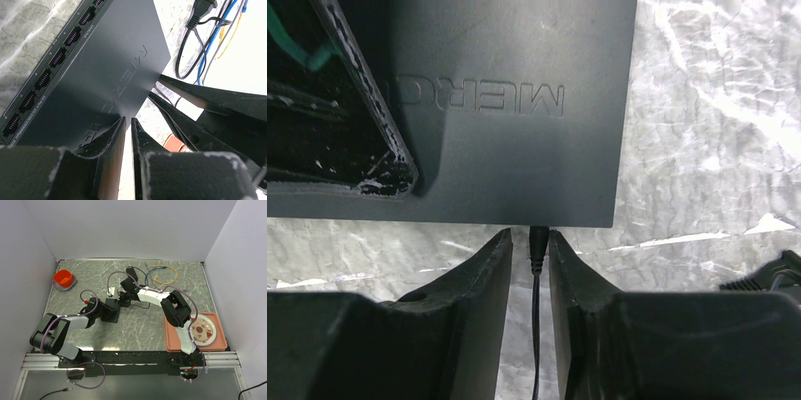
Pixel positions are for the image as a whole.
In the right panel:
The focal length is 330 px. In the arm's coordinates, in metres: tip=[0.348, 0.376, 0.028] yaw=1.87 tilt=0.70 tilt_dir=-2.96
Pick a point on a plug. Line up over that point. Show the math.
Plug: pixel (538, 241)
Spot straight below the gripper: (529, 238)
Error right in the picture ≈ 0.003 m
Error up in the picture ≈ 0.000 m
Picture right, in the arm's axes = (cos(yaw), sin(yaw)) = (cos(1.87), sin(1.87)) = (-0.295, 0.956)
Picture up, in the arm's axes = (-sin(yaw), cos(yaw)) = (-0.956, -0.295)
Move = error right × picture right + error up × picture up = 0.003 × (-0.295, 0.956) + 0.000 × (-0.956, -0.295) = (-0.001, 0.003) m
Target = tip + move = (0.348, 0.376) + (-0.001, 0.003) = (0.347, 0.379) m
Length of the move = √((-0.001)² + 0.003²) = 0.003 m
Lined up before moving (within 0.02 m)? 0.003 < 0.02, so yes
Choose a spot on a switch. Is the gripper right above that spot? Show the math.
Switch: pixel (517, 168)
Spot straight below the gripper: (529, 238)
Error right in the picture ≈ -0.005 m
Error up in the picture ≈ 0.033 m
Picture right, in the arm's axes = (cos(yaw), sin(yaw)) = (cos(1.87), sin(1.87)) = (-0.295, 0.956)
Picture up, in the arm's axes = (-sin(yaw), cos(yaw)) = (-0.956, -0.295)
Move = error right × picture right + error up × picture up = -0.005 × (-0.295, 0.956) + 0.033 × (-0.956, -0.295) = (-0.030, -0.015) m
Target = tip + move = (0.348, 0.376) + (-0.030, -0.015) = (0.318, 0.361) m
Length of the move = √((-0.030)² + (-0.015)²) = 0.034 m
Lined up (within 0.02 m)? 0.034 ≥ 0.02, so no
